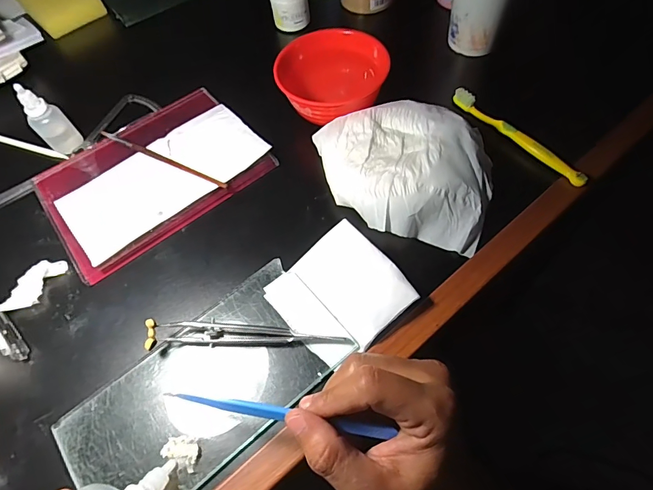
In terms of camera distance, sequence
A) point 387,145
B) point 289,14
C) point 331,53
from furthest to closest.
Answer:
1. point 289,14
2. point 331,53
3. point 387,145

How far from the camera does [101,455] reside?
0.28 m

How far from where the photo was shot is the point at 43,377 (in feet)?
1.03

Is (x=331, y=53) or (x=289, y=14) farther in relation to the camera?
(x=289, y=14)

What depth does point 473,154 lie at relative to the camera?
13.55 inches

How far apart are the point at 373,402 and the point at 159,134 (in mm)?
349

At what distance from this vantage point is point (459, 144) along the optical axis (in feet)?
1.13

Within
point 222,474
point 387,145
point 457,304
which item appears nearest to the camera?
point 222,474

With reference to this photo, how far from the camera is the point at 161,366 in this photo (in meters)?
0.31

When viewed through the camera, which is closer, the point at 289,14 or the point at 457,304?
the point at 457,304

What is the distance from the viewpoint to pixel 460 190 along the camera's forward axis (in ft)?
1.10

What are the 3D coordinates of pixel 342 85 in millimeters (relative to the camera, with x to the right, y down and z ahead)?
(18, -162, 408)

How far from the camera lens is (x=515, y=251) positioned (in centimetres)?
32.5

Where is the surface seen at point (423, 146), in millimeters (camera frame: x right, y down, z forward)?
(85, -85, 343)

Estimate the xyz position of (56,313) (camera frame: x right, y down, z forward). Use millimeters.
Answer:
(-223, 57, 342)

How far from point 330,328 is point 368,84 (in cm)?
24.4

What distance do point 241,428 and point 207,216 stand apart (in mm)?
186

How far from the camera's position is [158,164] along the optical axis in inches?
15.69

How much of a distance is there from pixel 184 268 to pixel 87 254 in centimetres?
8.4

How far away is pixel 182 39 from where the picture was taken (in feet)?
1.87

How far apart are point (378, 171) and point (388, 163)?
0.01 meters

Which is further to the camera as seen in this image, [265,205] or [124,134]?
[124,134]

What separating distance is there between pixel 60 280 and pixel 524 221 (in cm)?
39.9
